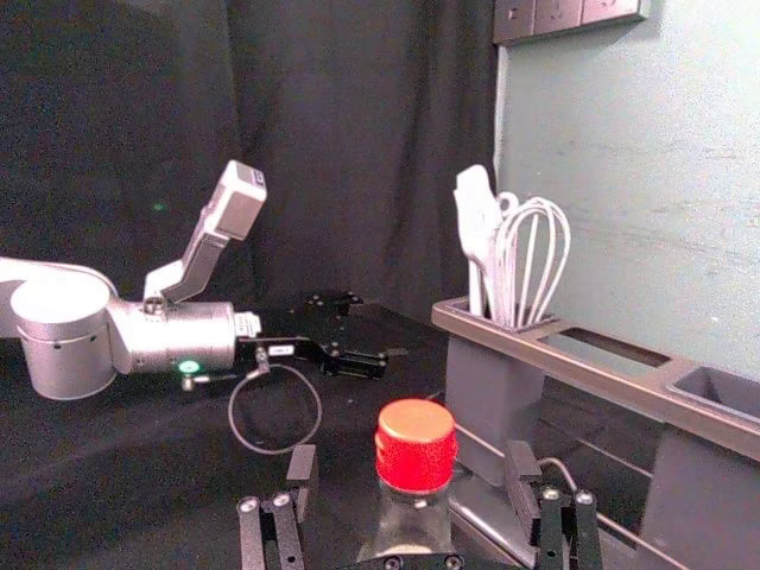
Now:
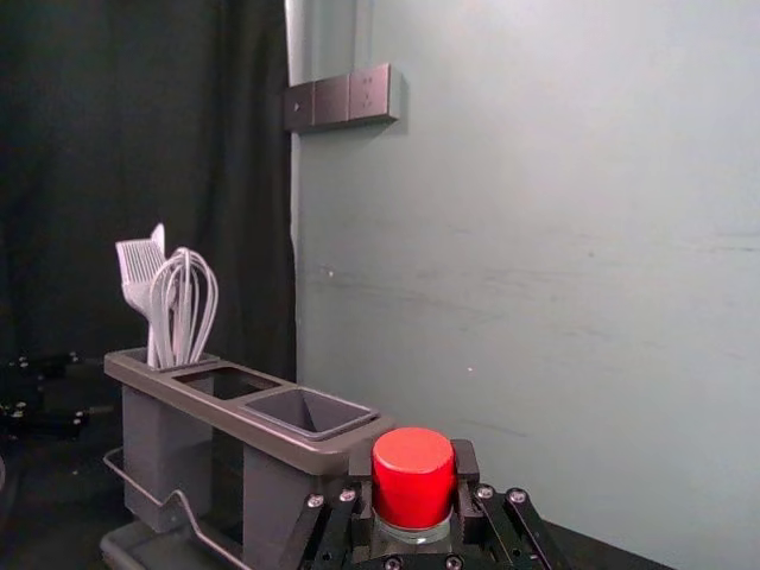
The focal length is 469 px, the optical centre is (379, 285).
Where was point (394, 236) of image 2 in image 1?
[626, 164]
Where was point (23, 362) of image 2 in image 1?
[318, 301]
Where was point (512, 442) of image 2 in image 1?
out of view
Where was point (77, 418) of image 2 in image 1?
[382, 360]
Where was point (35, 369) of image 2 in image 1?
[328, 308]
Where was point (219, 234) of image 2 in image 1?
[421, 163]
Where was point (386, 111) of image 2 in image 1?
[636, 9]
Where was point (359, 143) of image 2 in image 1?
[586, 52]
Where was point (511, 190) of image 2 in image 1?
out of view
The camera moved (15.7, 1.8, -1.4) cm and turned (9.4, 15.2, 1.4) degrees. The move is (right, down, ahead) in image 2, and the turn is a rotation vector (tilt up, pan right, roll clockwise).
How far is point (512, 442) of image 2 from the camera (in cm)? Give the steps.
Same point in image 1: out of view, so can't triangulate
Estimated depth ≈ 76.8 cm
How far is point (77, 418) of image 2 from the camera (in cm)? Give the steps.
Same point in image 1: (382, 360)
Lens distortion: small
With the camera's turn undone = (382, 360) rotated by (-9.4, -15.2, -1.4) degrees = (255, 448)
Shift in x = 255 - 77 = 178 px
Pixels from centre = 255 - 379 = -124 px
Depth = (focal length · move right - pixels from centre · move ahead) / shift = (469 · 15.7 - (-124) · (-1.4)) / 178 = (7363.3 - 173.6) / 178 = 7189.7 / 178 = 40.4 cm
